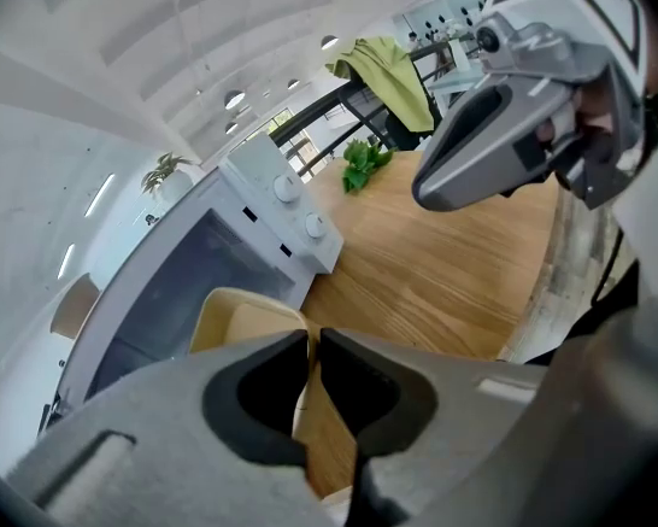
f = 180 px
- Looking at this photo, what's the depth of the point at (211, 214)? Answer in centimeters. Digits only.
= 19.2
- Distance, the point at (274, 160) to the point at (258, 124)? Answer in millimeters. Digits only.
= 6138
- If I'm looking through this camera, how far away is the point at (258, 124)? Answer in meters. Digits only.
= 4.339
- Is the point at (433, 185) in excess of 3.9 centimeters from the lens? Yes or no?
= yes
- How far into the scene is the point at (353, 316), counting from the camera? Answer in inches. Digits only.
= 10.6
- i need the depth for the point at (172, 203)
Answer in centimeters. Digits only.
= 21.2
